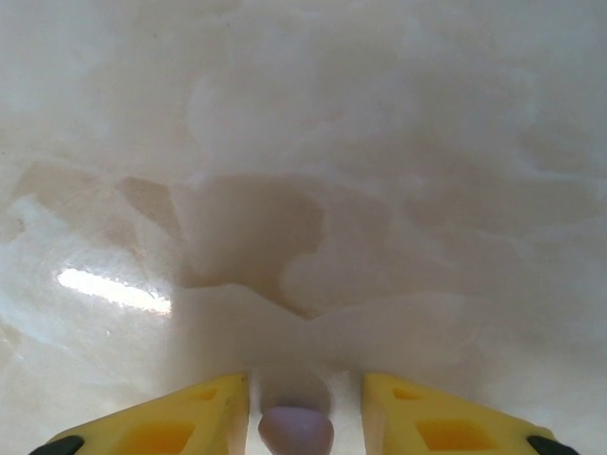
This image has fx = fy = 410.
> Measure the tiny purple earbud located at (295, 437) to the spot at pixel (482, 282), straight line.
Just about 5.0 cm.
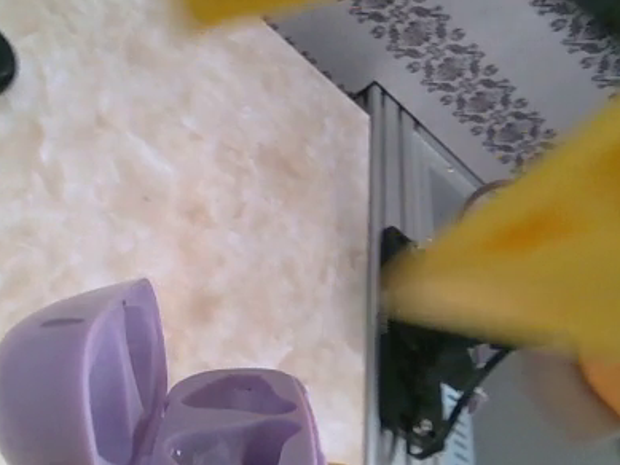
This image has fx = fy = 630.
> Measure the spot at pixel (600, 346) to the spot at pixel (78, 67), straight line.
Just about 39.0 cm.
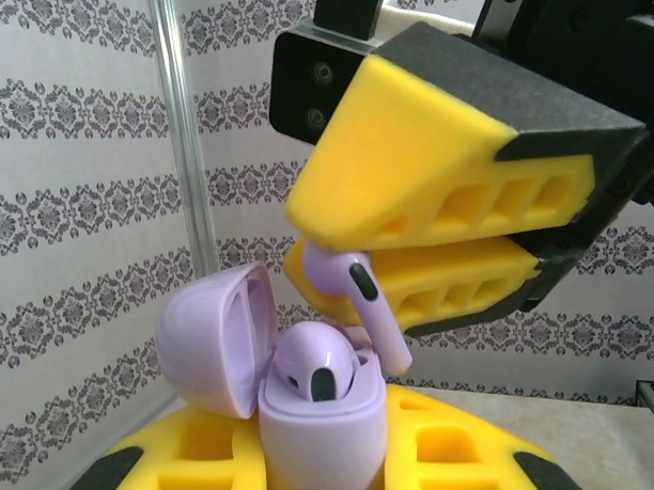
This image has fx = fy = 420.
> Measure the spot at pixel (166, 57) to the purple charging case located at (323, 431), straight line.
Just about 80.9 cm.
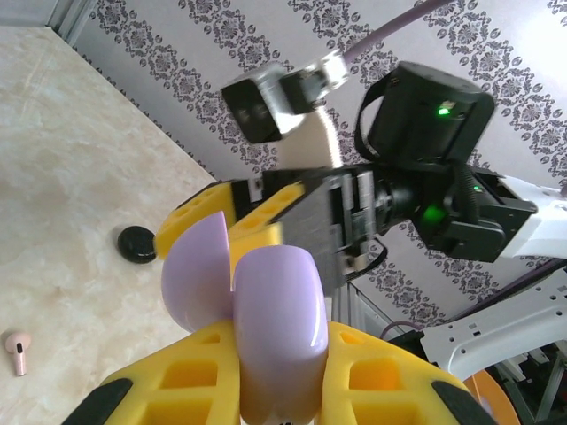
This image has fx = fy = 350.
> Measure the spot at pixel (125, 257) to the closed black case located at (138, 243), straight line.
Just about 2.1 cm.
